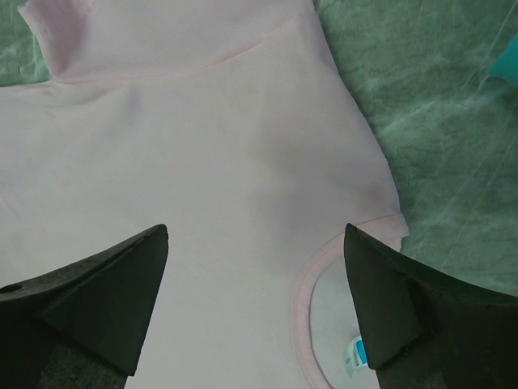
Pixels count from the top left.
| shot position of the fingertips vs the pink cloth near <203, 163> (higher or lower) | Lower. |
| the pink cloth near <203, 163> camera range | 22.2 centimetres. |
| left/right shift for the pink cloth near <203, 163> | 3.8 centimetres to the left. |
